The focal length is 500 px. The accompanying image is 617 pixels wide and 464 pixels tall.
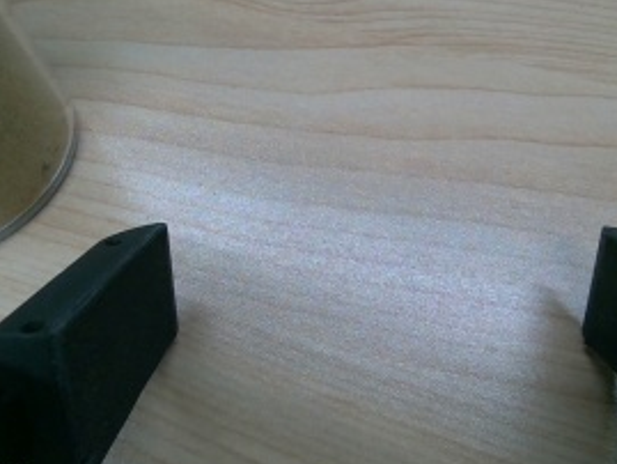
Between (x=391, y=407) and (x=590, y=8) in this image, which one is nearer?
(x=391, y=407)

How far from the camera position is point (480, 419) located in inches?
4.65

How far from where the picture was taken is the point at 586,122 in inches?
6.10

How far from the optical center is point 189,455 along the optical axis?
0.395 feet

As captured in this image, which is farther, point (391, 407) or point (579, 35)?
point (579, 35)

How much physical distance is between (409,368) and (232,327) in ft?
0.155

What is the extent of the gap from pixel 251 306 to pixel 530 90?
0.116 metres

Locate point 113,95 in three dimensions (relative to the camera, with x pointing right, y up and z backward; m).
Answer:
(-0.068, 0.048, -0.177)

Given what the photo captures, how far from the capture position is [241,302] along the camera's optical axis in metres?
0.138

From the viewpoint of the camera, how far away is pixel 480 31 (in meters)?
0.176

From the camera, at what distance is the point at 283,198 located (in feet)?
0.497

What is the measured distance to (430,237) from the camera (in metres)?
0.141

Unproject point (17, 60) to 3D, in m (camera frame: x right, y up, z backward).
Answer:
(-0.080, 0.047, -0.140)

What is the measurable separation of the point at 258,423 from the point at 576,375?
0.079 m

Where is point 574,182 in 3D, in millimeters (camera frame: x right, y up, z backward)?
(80, 15, -145)

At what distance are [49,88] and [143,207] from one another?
47mm

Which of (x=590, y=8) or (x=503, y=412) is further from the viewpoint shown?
(x=590, y=8)

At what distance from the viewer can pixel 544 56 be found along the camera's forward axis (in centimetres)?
16.9

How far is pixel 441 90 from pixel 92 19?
138 millimetres

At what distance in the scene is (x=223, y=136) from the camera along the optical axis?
164mm
